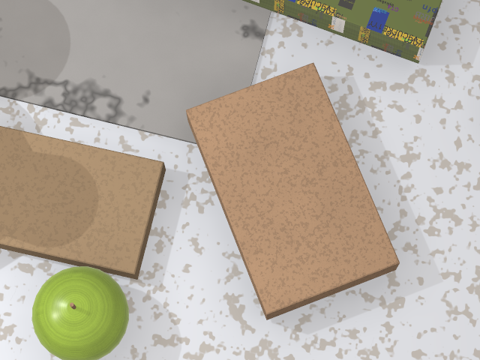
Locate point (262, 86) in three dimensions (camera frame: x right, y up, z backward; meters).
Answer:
(0.015, 0.063, -0.827)

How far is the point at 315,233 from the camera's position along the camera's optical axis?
0.799m

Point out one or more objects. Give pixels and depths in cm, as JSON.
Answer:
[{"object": "box", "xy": [291, 190], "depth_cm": 80.7}]

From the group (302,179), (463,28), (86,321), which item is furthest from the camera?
(463,28)

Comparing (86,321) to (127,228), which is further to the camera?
(127,228)

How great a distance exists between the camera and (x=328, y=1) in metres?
0.837

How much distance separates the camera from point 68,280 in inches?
30.33

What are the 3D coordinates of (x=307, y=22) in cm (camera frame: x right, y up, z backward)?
(4.8, 11.2, -86.3)

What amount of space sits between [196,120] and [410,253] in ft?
0.560

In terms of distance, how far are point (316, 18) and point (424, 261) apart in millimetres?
184

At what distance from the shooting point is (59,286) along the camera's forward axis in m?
0.769

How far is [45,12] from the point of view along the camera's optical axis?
87.2 centimetres

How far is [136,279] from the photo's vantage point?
0.821 m

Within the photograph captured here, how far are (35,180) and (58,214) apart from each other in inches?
1.13

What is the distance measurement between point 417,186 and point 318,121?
0.274 ft

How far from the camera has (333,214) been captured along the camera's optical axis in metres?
0.803

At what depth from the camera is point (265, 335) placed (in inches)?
31.95

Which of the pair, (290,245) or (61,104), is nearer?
(290,245)
